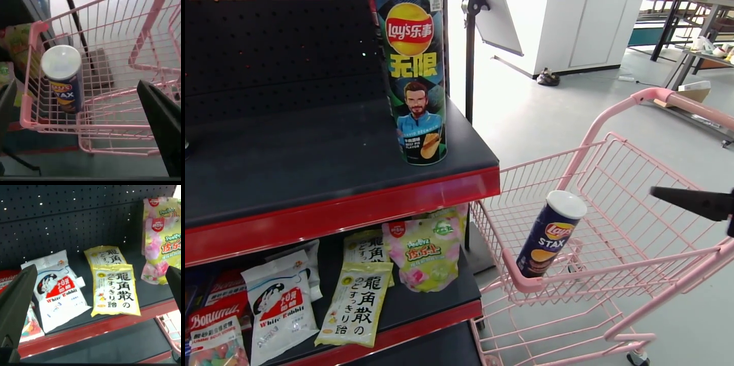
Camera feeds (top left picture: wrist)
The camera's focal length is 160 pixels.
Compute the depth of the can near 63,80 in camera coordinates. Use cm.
27.5 centimeters
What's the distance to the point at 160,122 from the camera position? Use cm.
10.0 centimeters
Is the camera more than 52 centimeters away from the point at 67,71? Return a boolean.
false
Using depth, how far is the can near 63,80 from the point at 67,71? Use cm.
1.7 centimeters
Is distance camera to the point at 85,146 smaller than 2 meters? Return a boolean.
true
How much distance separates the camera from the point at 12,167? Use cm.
101.3 centimeters
